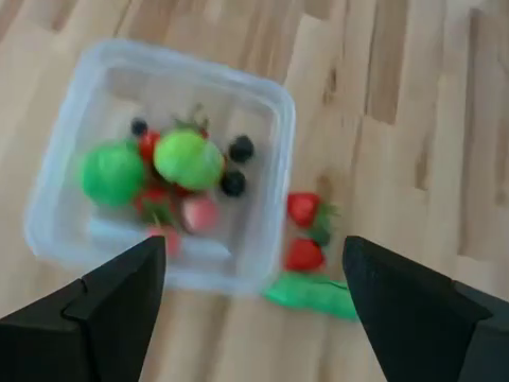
lateral correction for the red toy strawberry at (304, 259)	right
claw tip to the green cabbage-like ball at (189, 157) distance	7.1 inches
TCP advance needed to reach the red toy strawberry at (304, 259)	6.5 inches
